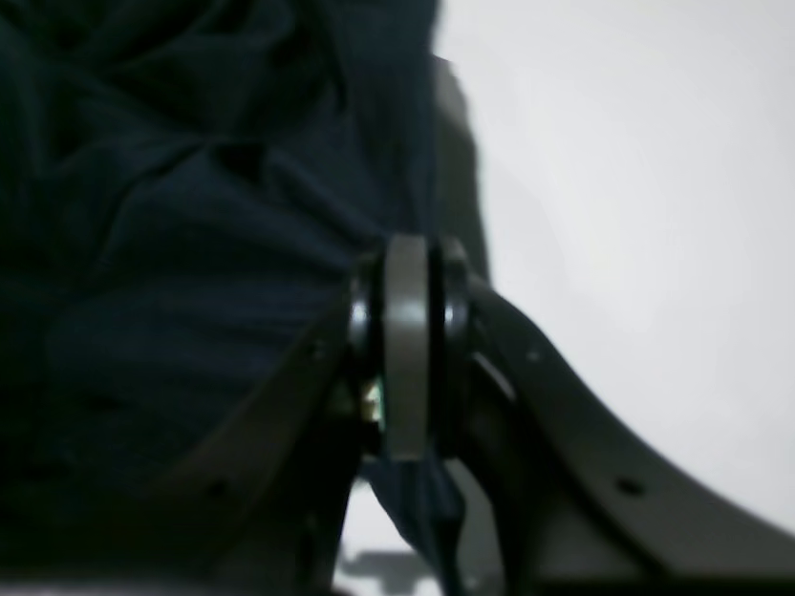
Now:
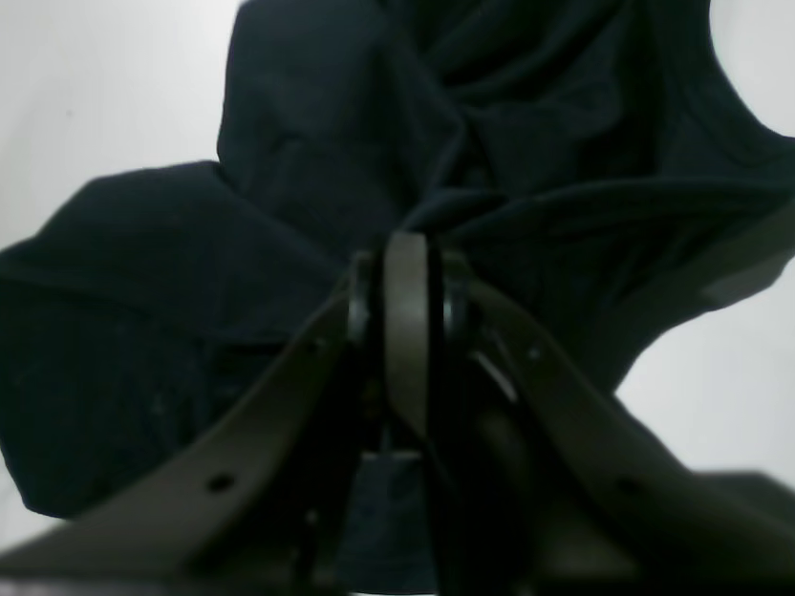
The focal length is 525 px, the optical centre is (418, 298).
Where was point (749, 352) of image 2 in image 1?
hidden
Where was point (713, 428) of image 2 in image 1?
hidden
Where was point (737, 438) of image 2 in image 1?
hidden
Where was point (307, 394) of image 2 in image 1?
on the gripper
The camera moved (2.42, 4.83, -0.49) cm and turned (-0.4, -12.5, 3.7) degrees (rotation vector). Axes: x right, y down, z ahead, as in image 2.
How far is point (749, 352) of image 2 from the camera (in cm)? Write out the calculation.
Match in image 1: hidden, so can't triangulate
Depth by eye ≈ 24.3 cm
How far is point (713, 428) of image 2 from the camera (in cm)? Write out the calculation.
Match in image 1: hidden, so can't triangulate
Depth by eye ≈ 24.2 cm
